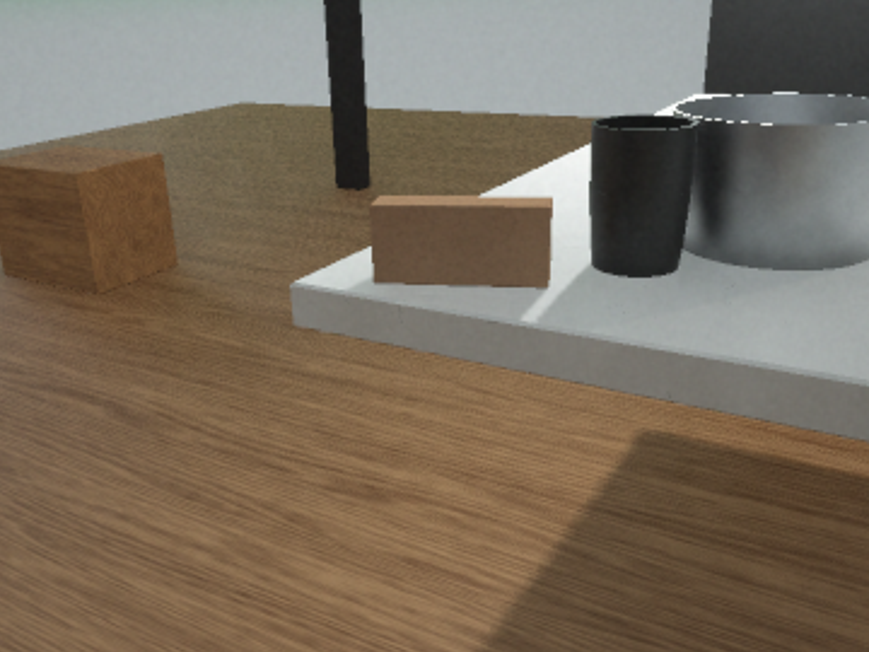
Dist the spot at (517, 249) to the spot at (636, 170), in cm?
8.0 centimeters
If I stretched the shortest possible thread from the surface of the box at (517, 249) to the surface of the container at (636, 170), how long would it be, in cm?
2.7 centimeters
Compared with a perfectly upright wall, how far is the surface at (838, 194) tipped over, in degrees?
4°
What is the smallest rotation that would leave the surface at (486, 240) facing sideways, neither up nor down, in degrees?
0°
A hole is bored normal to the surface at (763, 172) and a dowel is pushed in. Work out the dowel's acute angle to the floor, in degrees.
2°
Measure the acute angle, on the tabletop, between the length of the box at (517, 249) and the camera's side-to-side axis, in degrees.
9°
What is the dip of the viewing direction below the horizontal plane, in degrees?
21°
